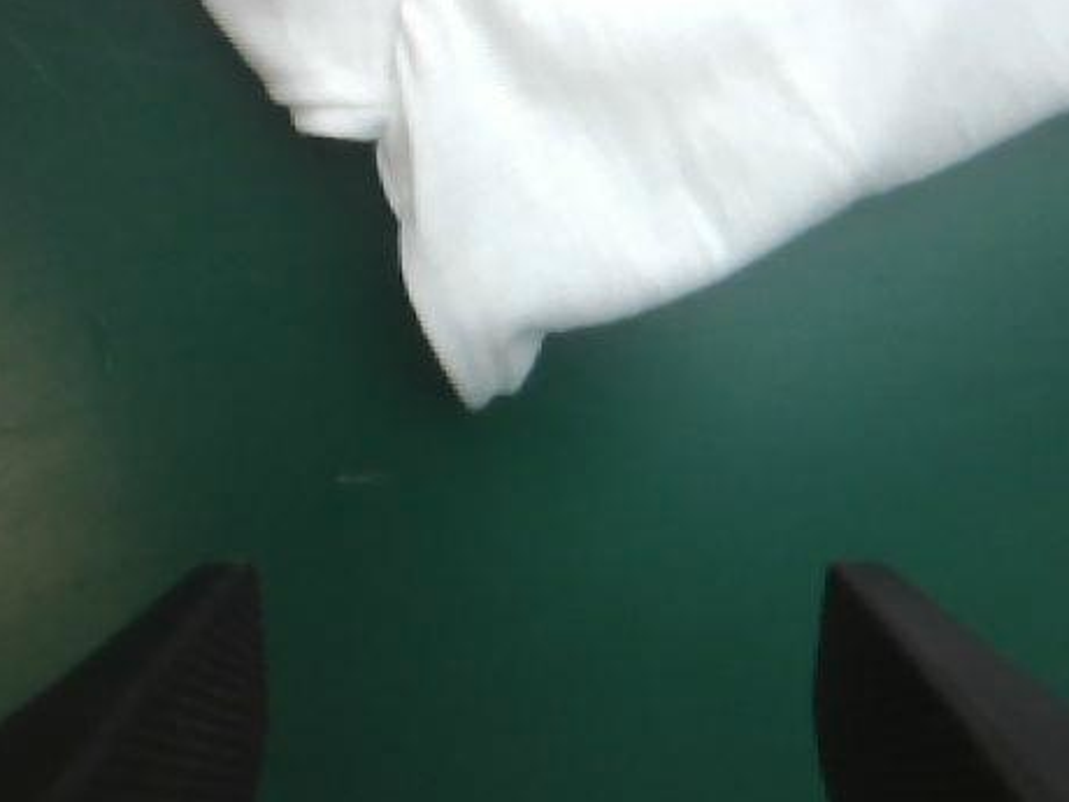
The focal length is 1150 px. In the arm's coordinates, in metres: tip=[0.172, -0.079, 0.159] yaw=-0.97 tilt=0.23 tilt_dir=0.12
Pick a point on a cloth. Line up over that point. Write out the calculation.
Cloth: at (623, 61)
Spot straight below the gripper: (494, 445)
Error right in the picture ≈ 0.021 m
Error up in the picture ≈ 0.064 m
Picture right, in the arm's axes = (cos(yaw), sin(yaw)) = (cos(-0.97), sin(-0.97)) = (0.565, -0.825)
Picture up, in the arm's axes = (-sin(yaw), cos(yaw)) = (0.825, 0.565)
Move = error right × picture right + error up × picture up = 0.021 × (0.565, -0.825) + 0.064 × (0.825, 0.565) = (0.065, 0.019) m
New position = tip + move = (0.172, -0.079) + (0.065, 0.019) = (0.237, -0.060) m
Length of the move = √(0.065² + 0.019²) = 0.068 m
Lined up to begin with (within 0.02 m)? 0.068 ≥ 0.02, so no
